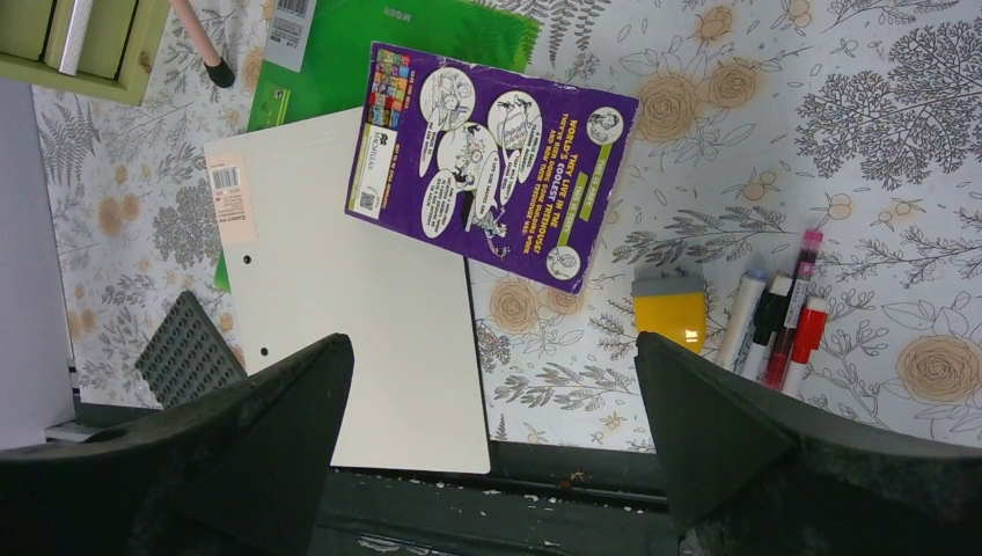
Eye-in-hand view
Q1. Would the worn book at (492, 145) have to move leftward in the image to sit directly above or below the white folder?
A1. yes

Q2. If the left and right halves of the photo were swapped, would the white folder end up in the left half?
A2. no

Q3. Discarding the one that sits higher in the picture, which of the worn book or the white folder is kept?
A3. the white folder

